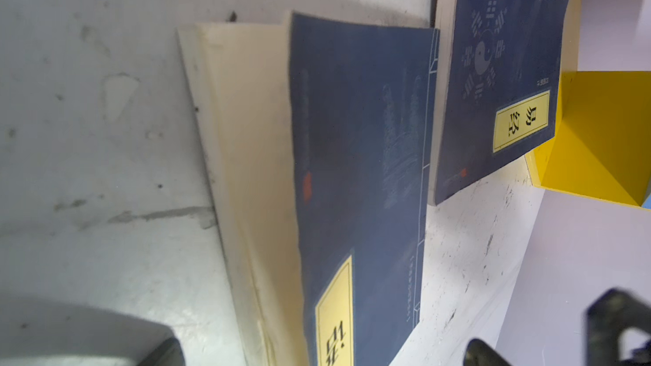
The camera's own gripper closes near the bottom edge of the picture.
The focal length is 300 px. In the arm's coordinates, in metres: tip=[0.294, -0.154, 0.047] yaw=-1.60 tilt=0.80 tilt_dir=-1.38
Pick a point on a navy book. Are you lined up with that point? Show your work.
Navy book: at (361, 71)
Going straight down, the gripper lands at: (259, 304)
Gap right in the picture ≈ 0.041 m
Gap up in the picture ≈ 0.082 m
Picture right, in the arm's axes = (cos(yaw), sin(yaw)) = (cos(-1.60), sin(-1.60)) = (-0.029, -1.000)
Picture up, in the arm's axes = (-sin(yaw), cos(yaw)) = (1.000, -0.029)
Move = gap right × picture right + gap up × picture up = 0.041 × (-0.029, -1.000) + 0.082 × (1.000, -0.029) = (0.081, -0.043) m
Target = tip + move = (0.294, -0.154) + (0.081, -0.043) = (0.375, -0.197) m
Length of the move = √(0.081² + (-0.043)²) = 0.092 m
Lined up (within 0.02 m)? 0.092 ≥ 0.02, so no
